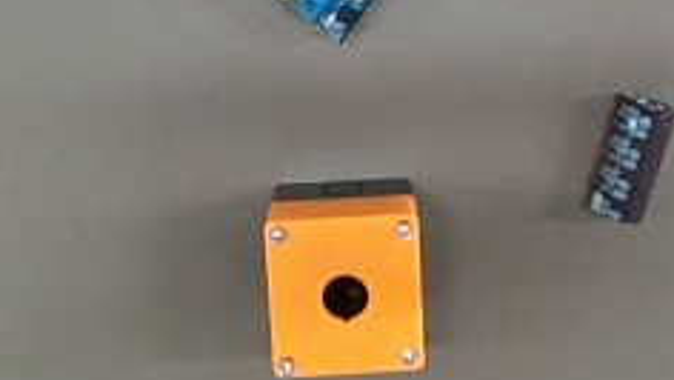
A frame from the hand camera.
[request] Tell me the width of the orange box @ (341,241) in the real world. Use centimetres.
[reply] I'd say 7.1 centimetres.
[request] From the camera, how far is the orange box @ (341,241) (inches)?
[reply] I'd estimate 20.3 inches.
